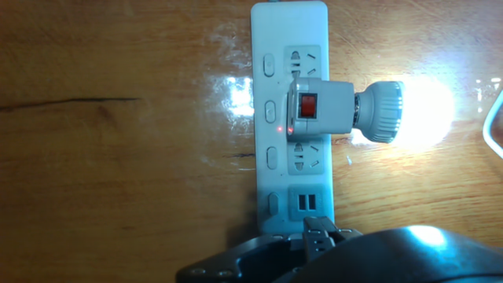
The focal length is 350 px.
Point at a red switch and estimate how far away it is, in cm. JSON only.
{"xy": [308, 101], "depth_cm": 26.1}
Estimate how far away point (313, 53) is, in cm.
32.5
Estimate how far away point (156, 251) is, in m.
0.356
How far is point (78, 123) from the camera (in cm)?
35.4
